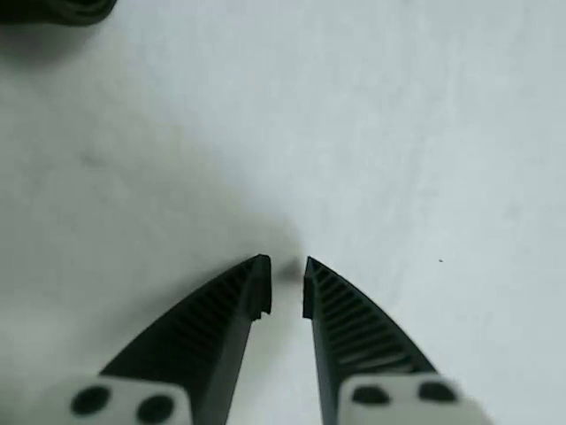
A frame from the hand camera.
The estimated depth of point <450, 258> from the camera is 138 mm.
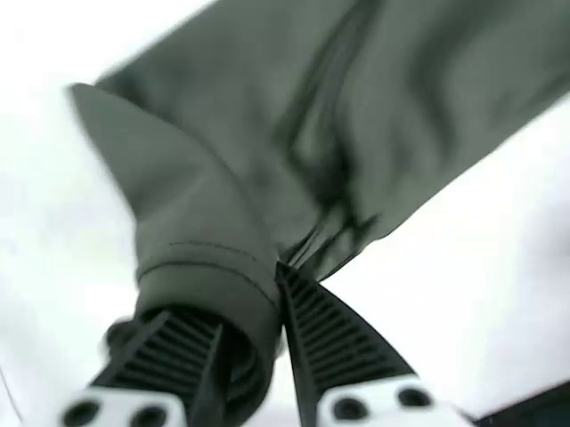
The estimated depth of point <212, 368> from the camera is 88 mm.
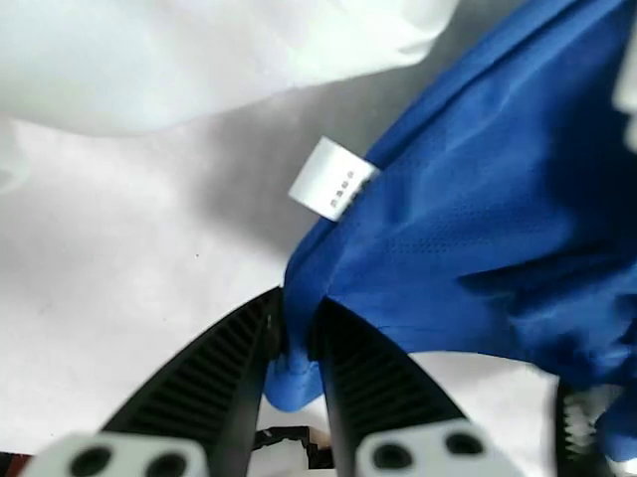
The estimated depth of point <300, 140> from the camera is 128 mm.
